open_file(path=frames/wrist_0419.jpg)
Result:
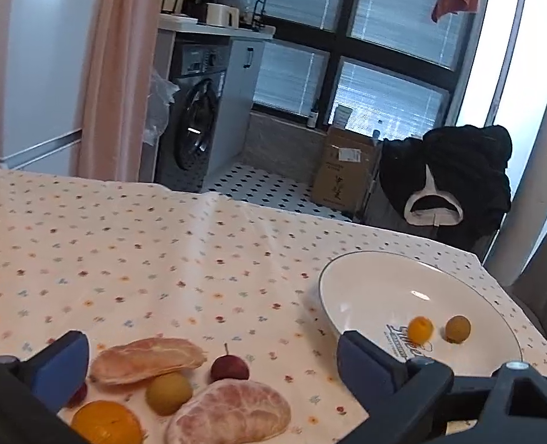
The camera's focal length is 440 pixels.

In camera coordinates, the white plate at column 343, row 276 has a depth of 40.8 centimetres.
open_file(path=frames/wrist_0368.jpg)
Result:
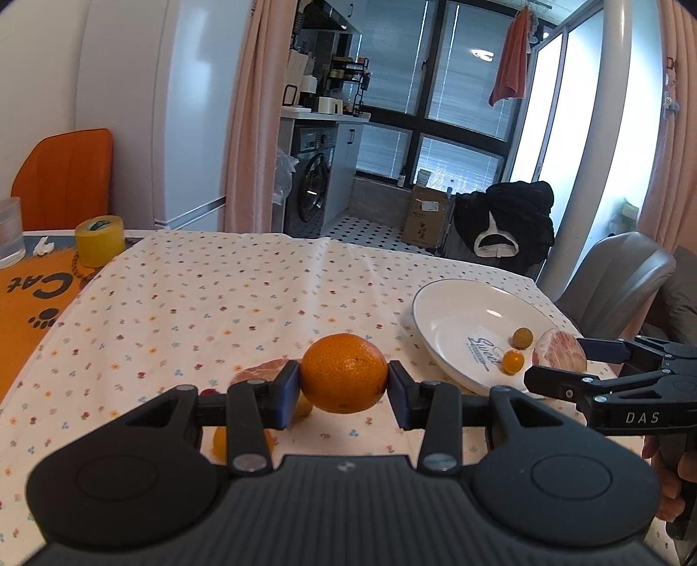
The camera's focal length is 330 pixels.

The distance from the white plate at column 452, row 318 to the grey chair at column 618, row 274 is 97.5 centimetres.
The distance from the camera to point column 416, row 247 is 251.8 centimetres.
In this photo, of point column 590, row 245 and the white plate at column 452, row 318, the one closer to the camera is the white plate at column 452, row 318.
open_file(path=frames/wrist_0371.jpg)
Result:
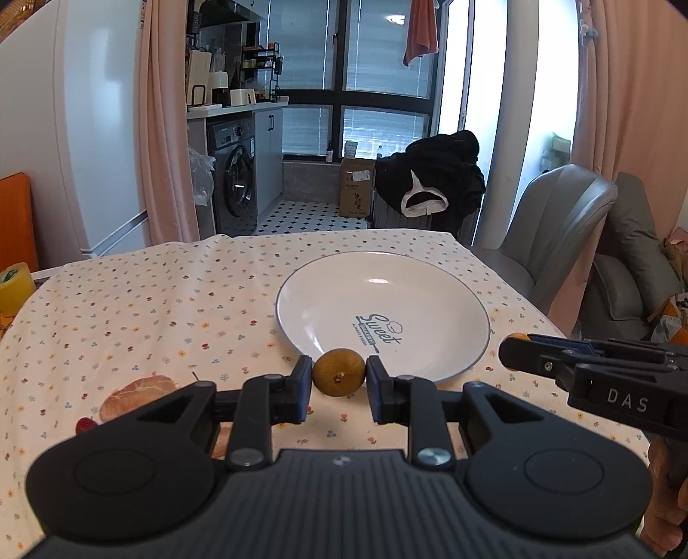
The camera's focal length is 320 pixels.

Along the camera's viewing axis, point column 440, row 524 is 4.0 centimetres out.
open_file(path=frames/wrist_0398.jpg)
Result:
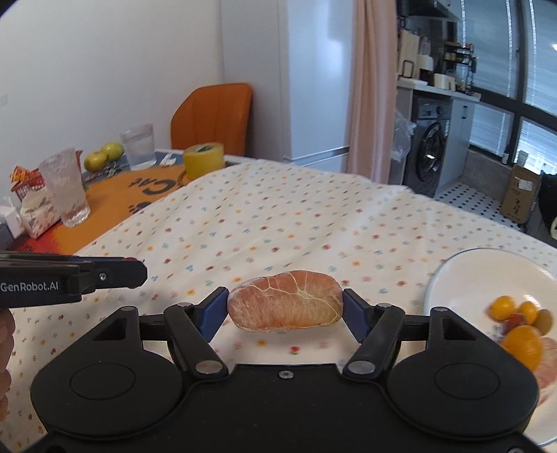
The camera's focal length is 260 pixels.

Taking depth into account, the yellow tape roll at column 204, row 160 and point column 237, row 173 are 6.8 centimetres apart.
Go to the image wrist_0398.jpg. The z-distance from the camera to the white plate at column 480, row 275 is 20.0 centimetres.
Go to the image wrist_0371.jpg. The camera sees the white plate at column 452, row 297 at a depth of 34.0 centimetres.
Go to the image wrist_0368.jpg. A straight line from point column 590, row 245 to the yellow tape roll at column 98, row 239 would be 154.0 centimetres long.
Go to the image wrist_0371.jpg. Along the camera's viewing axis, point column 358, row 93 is 231.5 centimetres out.
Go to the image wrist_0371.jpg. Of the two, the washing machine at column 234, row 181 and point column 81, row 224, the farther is the washing machine at column 234, row 181.
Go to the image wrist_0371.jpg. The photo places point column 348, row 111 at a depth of 244.2 centimetres.
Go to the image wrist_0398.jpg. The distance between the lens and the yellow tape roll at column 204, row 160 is 45.0 centimetres.
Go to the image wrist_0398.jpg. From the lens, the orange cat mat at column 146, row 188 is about 44.9 centimetres away.
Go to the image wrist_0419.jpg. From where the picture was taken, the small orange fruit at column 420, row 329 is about 37.2 centimetres away.
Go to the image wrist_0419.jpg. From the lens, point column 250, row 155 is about 294.1 centimetres away.
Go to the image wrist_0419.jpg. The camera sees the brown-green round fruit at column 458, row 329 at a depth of 38.9 centimetres.
